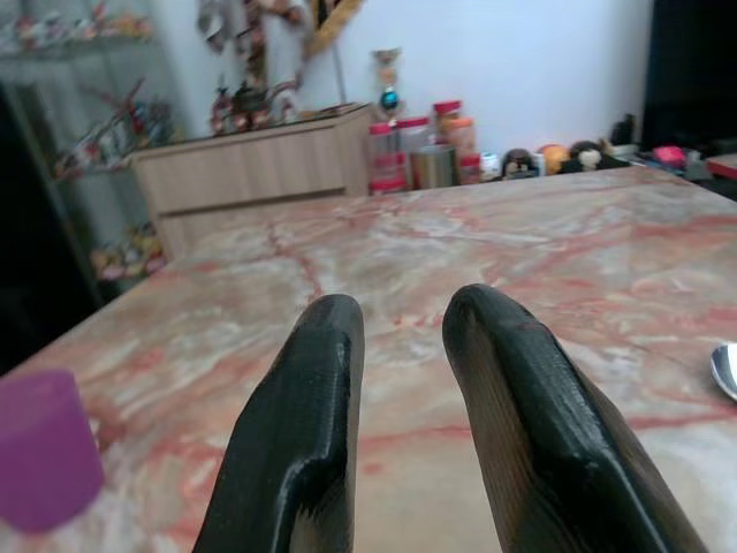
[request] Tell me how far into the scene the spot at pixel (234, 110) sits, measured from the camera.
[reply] 126.5 centimeters
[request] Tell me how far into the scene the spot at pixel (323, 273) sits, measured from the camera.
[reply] 64.1 centimeters
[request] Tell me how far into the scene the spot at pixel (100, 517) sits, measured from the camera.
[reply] 29.7 centimeters
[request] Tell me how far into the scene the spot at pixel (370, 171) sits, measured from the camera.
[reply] 140.3 centimeters
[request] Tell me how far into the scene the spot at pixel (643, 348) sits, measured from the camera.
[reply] 37.3 centimeters
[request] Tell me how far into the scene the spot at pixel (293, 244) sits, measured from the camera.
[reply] 78.6 centimeters
